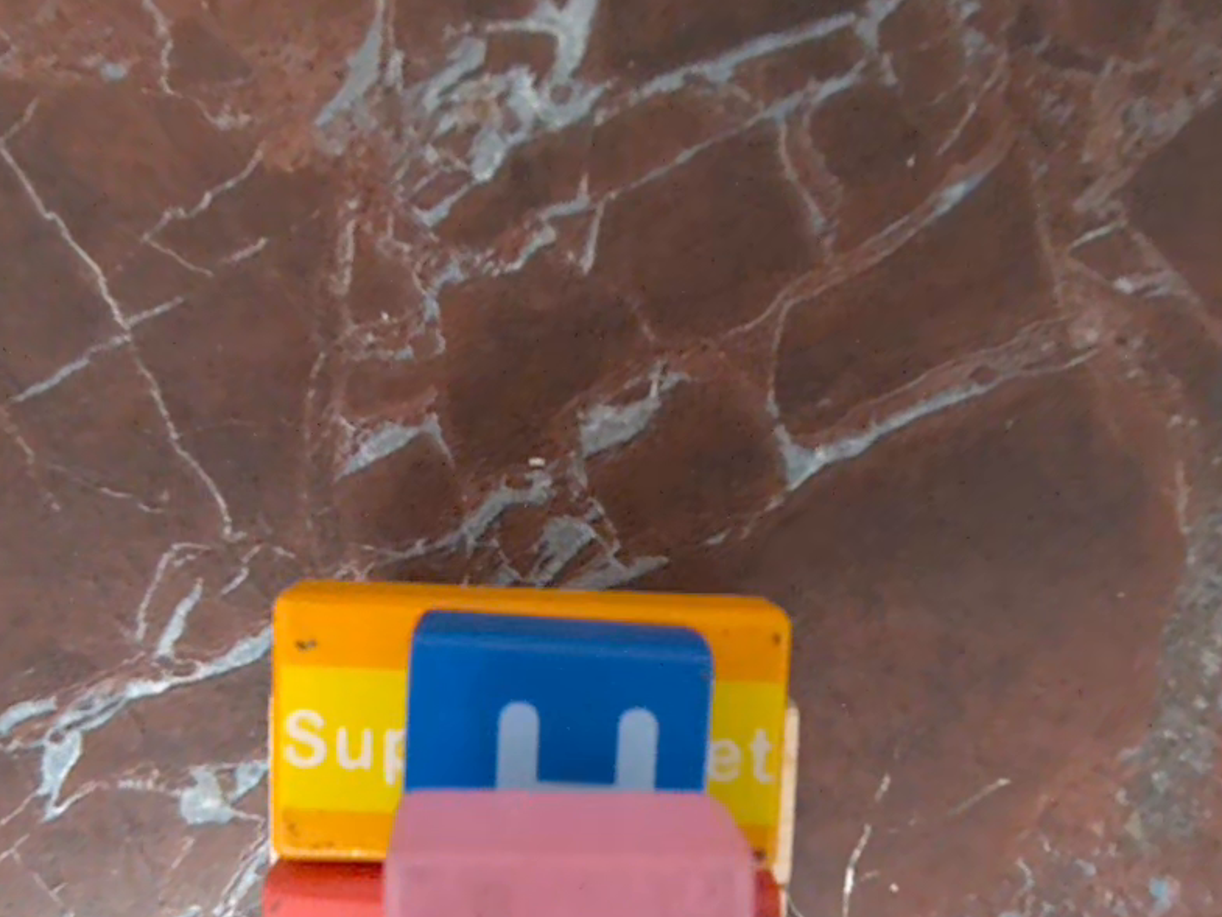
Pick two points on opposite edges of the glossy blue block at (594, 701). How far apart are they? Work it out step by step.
True size: about 2.9 cm
Edge pixels: (410, 700), (711, 703)
Size in pixels = sqrt((711 - 410)^2 + (703 - 700)^2) = 301 px
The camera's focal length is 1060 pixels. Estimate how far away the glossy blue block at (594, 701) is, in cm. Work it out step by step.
Distance = focal length * true size / size in pixels = 1060 * 2.9 / 301 = 10.2 cm
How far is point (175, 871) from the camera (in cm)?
16.6
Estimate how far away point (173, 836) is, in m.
0.166
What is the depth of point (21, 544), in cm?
16.1
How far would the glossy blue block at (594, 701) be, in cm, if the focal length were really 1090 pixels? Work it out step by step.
Distance = focal length * true size / size in pixels = 1090 * 2.9 / 301 = 10.5 cm
